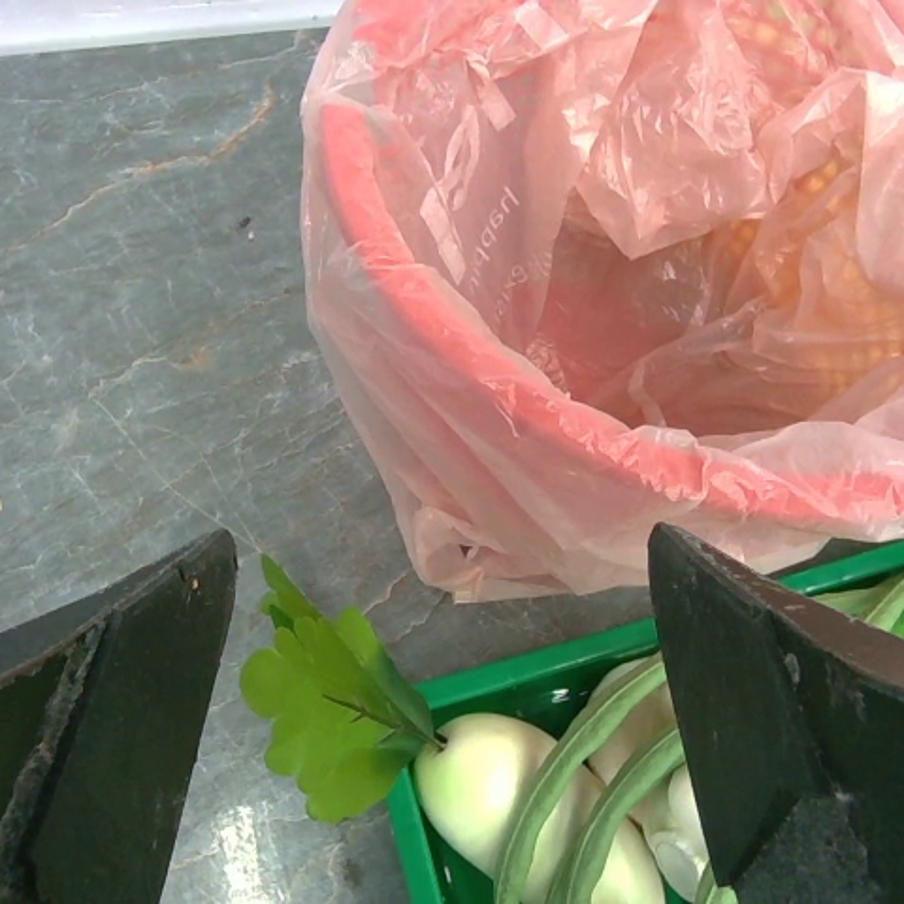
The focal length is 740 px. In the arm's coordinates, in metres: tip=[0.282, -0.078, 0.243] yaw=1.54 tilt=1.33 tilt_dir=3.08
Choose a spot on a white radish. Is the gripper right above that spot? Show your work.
White radish: pixel (486, 780)
Spot straight below the gripper: (407, 679)
Offset right in the image ≈ 0.031 m
Offset up in the image ≈ -0.036 m
Image right, in the arm's axes = (cos(yaw), sin(yaw)) = (cos(1.54), sin(1.54)) = (0.031, 1.000)
Image up, in the arm's axes = (-sin(yaw), cos(yaw)) = (-1.000, 0.031)
Move = offset right × image right + offset up × image up = 0.031 × (0.031, 1.000) + (-0.036) × (-1.000, 0.031) = (0.037, 0.030) m
New position = tip + move = (0.282, -0.078) + (0.037, 0.030) = (0.319, -0.048) m
Length of the move = √(0.037² + 0.030²) = 0.048 m
Lined up (within 0.02 m)? 0.048 ≥ 0.02, so no
